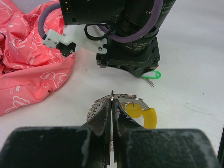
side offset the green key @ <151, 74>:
Right 9 centimetres
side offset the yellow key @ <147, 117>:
Right 4 centimetres
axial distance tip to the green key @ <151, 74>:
13 centimetres
